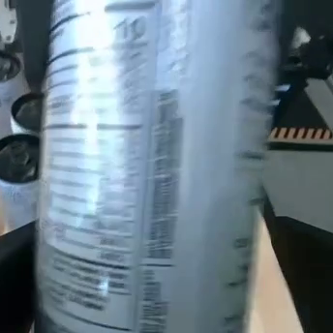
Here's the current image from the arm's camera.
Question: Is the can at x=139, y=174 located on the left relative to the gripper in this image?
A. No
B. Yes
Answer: B.

